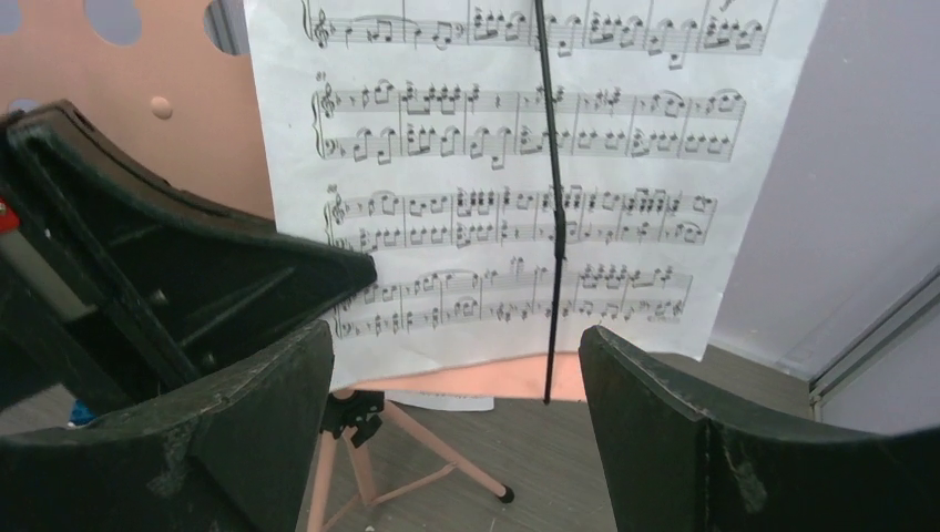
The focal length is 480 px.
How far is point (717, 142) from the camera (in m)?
0.198
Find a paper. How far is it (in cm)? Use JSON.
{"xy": [399, 82], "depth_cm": 18.0}
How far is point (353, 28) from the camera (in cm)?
17.0
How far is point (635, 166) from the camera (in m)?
0.204
